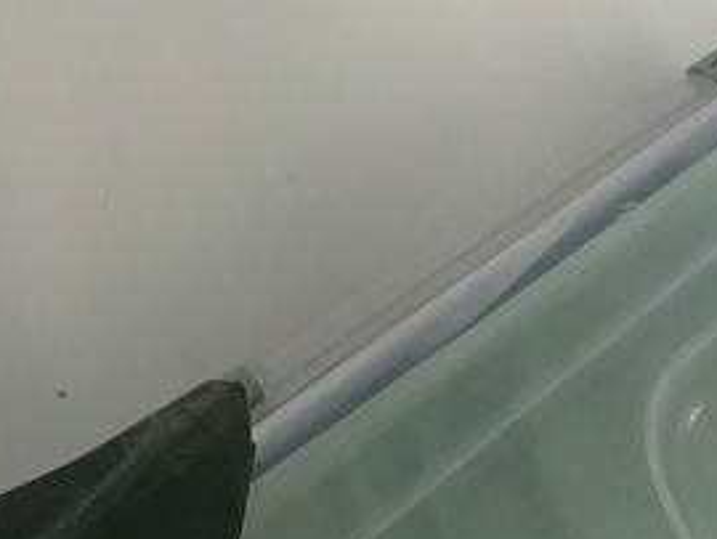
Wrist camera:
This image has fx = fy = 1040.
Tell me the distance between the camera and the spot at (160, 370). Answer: The estimated depth of the spot at (160, 370) from the camera is 36.5 cm.
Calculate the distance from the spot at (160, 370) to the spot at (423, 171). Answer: In the real scene, the spot at (160, 370) and the spot at (423, 171) are separated by 13.0 cm, point to point.
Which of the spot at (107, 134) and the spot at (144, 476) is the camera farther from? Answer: Between the spot at (107, 134) and the spot at (144, 476), the object deeper in the scene is the spot at (107, 134).
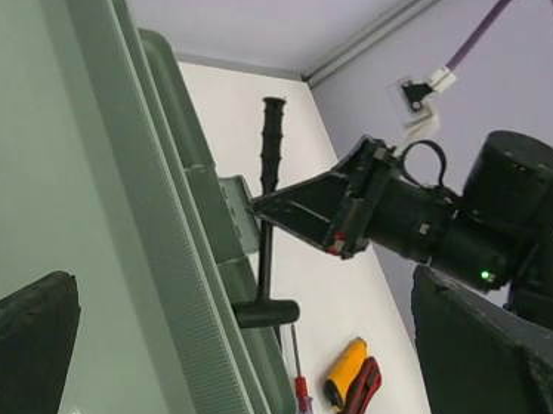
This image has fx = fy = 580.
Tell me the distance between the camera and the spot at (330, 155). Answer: The estimated depth of the spot at (330, 155) from the camera is 99.9 cm.
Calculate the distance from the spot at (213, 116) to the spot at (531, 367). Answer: In the real scene, the spot at (213, 116) and the spot at (531, 367) are separated by 74.6 cm, point to point.
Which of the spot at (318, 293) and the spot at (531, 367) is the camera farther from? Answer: Between the spot at (318, 293) and the spot at (531, 367), the object deeper in the scene is the spot at (318, 293).
